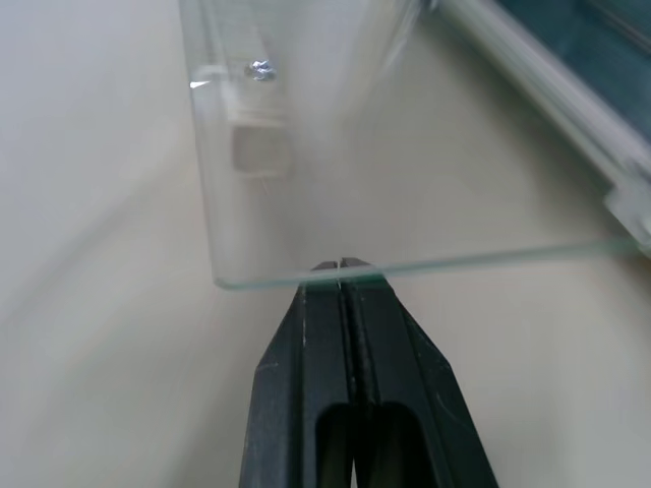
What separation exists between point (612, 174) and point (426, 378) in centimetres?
12.8

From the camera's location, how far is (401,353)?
0.064 meters

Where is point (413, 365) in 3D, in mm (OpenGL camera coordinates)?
(15, -19, -62)

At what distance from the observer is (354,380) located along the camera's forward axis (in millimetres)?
62

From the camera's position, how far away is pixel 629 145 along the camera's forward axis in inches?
5.35

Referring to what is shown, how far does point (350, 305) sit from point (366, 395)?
0.018 meters

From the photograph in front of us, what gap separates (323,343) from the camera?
64 millimetres

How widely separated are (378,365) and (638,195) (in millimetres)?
130

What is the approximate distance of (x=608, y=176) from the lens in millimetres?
143

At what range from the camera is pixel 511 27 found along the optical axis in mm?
160

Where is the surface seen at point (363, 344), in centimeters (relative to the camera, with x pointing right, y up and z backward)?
(0.7, -1.6, -6.5)

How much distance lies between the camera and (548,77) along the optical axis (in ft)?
0.499

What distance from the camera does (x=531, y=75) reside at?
0.156 m

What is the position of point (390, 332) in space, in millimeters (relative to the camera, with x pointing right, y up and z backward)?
(12, -15, -67)

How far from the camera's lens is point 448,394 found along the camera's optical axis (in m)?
0.060

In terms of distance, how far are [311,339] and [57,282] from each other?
9.5 centimetres
